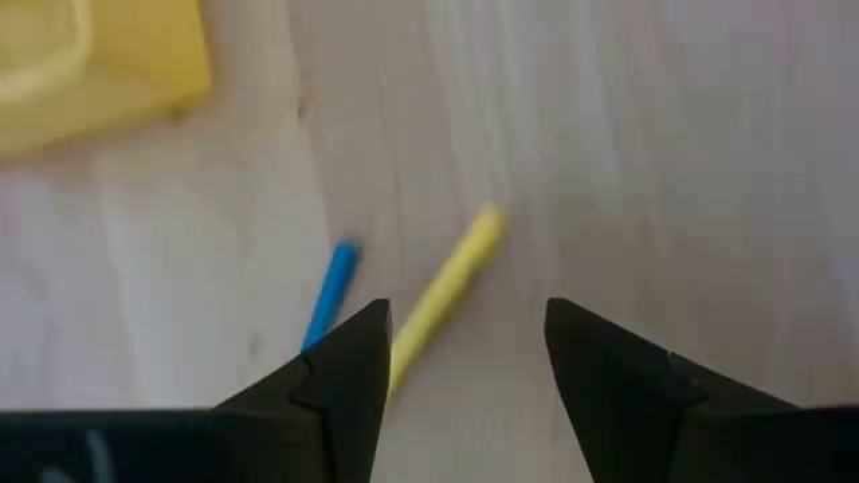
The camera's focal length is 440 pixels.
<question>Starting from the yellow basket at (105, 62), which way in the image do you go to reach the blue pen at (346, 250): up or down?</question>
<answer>down</answer>
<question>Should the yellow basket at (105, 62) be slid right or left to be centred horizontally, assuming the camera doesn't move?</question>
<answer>right</answer>
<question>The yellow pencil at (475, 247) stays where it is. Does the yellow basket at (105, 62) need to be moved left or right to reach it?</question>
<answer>right</answer>
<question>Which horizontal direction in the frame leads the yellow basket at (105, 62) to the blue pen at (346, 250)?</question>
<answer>right</answer>
